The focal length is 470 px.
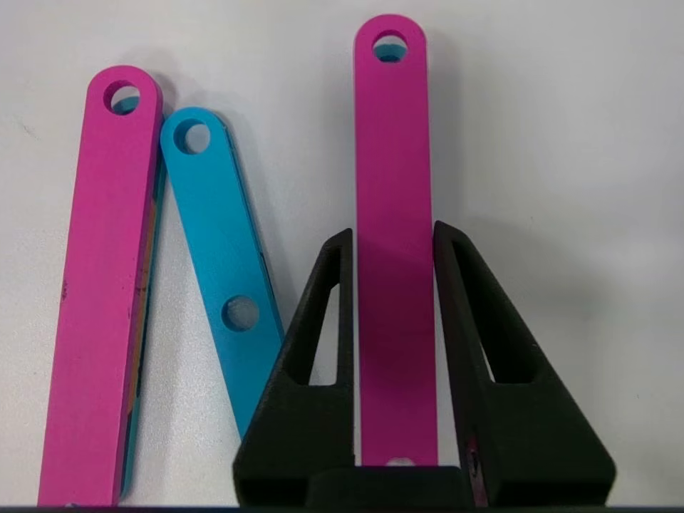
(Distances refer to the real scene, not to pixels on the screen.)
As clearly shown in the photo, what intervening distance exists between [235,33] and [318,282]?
8.1 cm

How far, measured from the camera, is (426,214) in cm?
11.9

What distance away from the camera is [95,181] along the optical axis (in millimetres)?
126

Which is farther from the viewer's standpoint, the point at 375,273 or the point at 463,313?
the point at 375,273

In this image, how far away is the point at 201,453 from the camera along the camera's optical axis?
0.13 m

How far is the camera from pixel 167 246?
13.4 centimetres

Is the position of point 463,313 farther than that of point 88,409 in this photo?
No

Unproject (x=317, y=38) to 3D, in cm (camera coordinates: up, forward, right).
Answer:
(6.4, 13.7, -0.7)

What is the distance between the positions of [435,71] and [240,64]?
0.06m

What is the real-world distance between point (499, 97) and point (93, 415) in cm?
14.2

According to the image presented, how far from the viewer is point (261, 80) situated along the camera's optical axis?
0.446 ft

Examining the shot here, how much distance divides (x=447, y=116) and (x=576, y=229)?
5.0 centimetres

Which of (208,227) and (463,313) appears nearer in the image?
(463,313)

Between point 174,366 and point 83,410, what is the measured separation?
0.03 metres

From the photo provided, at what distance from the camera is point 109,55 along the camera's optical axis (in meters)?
0.14

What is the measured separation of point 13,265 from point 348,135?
10.2 centimetres

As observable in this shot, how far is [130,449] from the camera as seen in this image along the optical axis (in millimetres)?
129

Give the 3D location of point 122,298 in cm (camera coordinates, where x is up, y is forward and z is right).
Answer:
(-1.1, 12.4, -5.8)

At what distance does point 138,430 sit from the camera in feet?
0.42

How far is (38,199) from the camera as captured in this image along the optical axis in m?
0.13

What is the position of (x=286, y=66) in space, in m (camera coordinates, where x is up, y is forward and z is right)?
(0.055, 0.136, -0.016)
